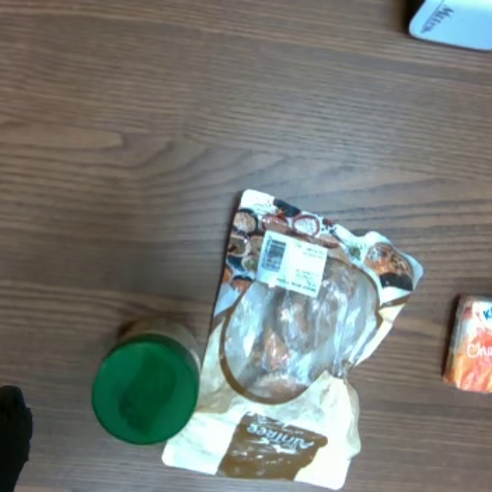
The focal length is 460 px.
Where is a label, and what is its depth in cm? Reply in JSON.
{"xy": [295, 258], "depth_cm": 34.0}
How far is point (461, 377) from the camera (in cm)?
36.8
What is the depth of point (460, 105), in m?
0.382
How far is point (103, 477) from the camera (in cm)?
36.4
